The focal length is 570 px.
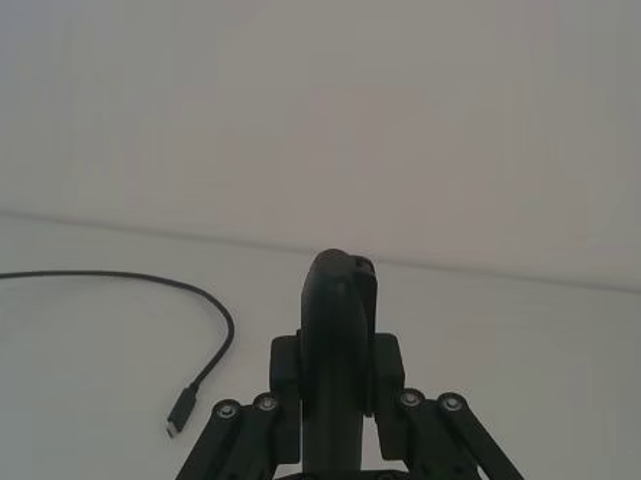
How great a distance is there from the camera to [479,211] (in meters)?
0.45

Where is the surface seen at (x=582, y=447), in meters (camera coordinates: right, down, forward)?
(0.131, 0.104, 0.285)

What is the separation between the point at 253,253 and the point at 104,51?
0.670 feet

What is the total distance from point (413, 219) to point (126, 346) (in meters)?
0.24

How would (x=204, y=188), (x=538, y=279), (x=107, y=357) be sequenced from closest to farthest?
(x=107, y=357) < (x=538, y=279) < (x=204, y=188)

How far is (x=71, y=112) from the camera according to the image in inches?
19.32

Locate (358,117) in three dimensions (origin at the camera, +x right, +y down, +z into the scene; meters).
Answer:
(0.028, -0.093, 0.436)

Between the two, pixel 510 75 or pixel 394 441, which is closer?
pixel 394 441

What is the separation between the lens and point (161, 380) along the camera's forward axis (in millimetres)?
324

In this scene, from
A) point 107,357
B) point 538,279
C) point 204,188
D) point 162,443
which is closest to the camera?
point 162,443

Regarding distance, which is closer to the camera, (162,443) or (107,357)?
(162,443)

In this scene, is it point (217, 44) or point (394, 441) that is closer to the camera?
point (394, 441)

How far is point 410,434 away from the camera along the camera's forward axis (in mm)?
140

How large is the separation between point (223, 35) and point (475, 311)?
0.890 ft

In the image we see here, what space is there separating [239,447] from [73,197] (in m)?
0.46

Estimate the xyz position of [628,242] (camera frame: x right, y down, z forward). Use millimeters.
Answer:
(233, 2, 433)

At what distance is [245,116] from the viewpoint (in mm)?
456

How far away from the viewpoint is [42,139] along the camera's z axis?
51.1 centimetres

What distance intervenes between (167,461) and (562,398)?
213 millimetres

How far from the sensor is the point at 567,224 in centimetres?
44.1

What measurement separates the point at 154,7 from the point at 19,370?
0.28 m

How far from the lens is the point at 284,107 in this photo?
445 mm

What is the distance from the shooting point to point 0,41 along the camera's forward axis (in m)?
0.47
